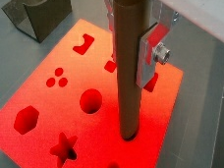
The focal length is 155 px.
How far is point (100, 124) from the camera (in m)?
0.226
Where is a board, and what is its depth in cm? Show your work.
Location: (39, 86)
Edge pixels: (20, 88), (156, 158)
Apparent span = sqrt((156 - 20)^2 + (158 - 88)^2) = 153 px
Real span: about 22.6 cm
Distance = focal length * real span / apparent span = 155 * 22.6 / 153 = 22.9 cm
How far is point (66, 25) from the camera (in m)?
0.398
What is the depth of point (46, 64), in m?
0.271
